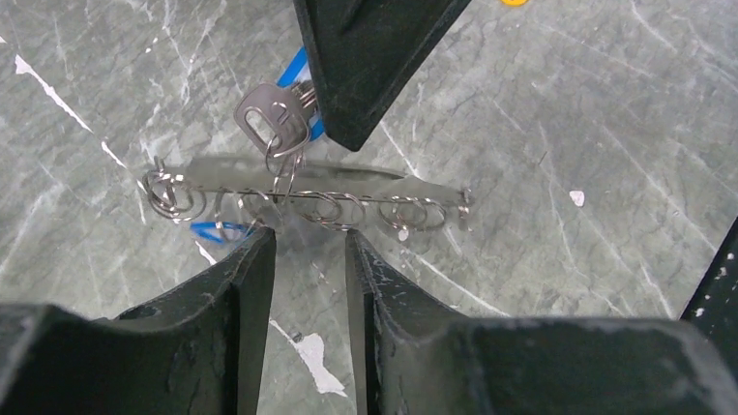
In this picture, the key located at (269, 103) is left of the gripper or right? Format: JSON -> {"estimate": "left"}
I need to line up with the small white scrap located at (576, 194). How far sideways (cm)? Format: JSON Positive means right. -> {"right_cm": 15.3}
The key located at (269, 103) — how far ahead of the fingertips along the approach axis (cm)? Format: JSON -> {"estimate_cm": 2.6}
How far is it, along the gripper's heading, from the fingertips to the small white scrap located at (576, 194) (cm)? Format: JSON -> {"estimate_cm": 7.1}
